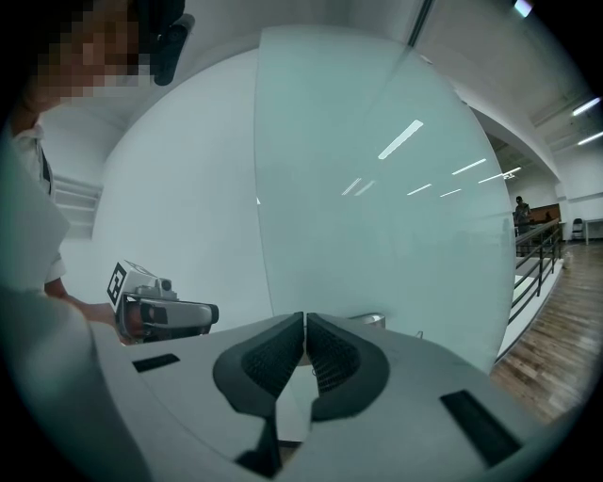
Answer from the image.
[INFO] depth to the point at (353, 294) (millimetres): 219
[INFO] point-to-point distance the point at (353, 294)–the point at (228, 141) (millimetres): 370
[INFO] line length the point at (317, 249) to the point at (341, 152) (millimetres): 183
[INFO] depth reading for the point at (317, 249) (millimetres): 220
